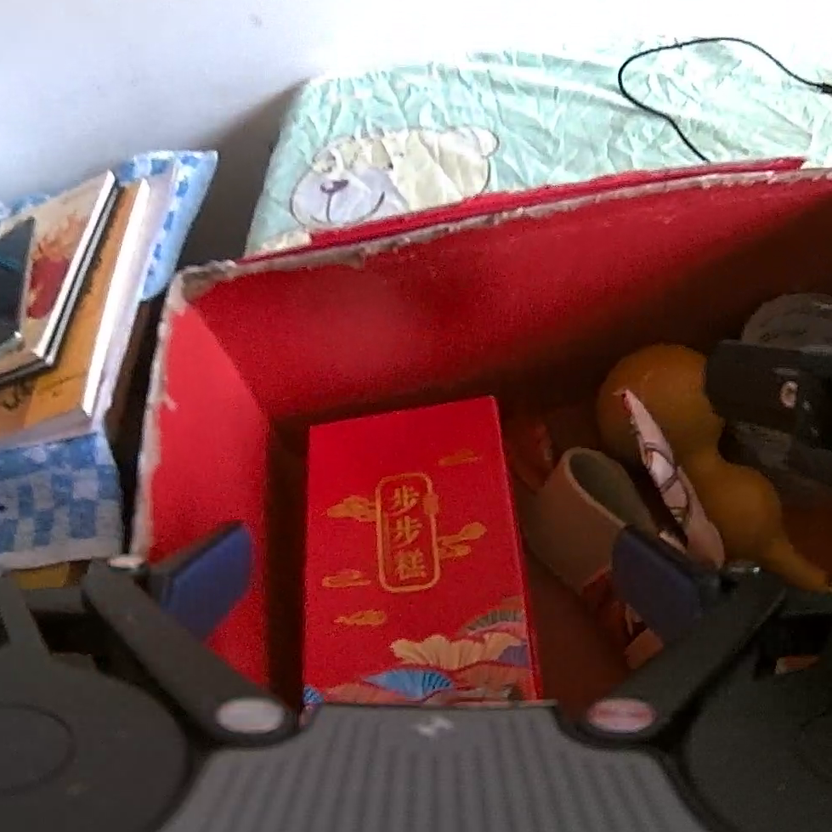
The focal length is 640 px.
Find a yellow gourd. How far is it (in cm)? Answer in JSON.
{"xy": [666, 377], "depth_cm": 24.0}
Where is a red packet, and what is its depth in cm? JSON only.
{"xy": [416, 612], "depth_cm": 21.1}
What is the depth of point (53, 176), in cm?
60.9
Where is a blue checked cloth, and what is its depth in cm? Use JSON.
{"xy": [43, 504], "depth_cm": 32.6}
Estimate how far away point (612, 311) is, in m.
0.25
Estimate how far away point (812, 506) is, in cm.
23.5
